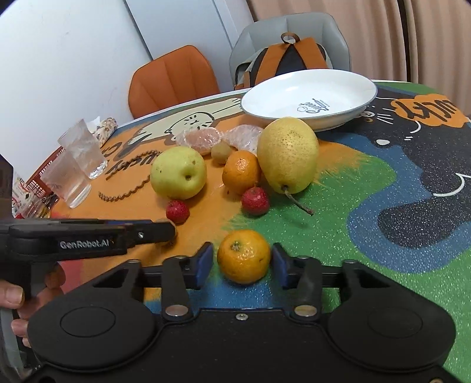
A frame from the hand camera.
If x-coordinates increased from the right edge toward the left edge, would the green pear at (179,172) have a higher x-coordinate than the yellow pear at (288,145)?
yes

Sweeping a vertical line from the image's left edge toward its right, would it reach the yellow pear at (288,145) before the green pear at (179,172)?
no

